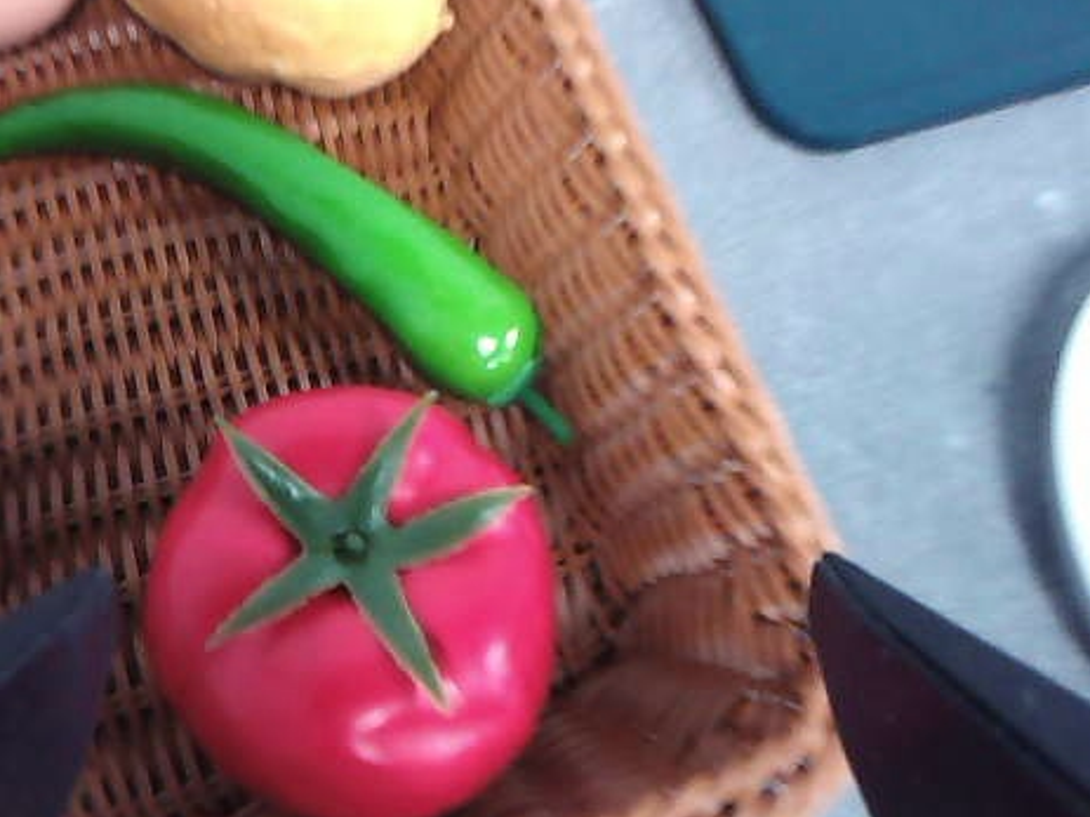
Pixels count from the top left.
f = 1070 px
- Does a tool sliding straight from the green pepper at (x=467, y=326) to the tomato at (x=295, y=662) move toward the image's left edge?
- Yes
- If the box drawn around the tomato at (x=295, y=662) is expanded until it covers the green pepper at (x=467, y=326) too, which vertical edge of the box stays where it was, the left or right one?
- Left
